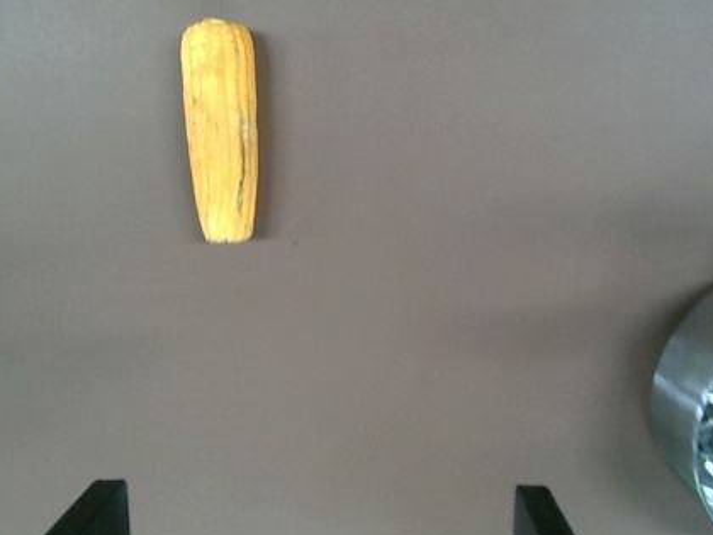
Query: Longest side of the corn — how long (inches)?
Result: 6.0 inches.
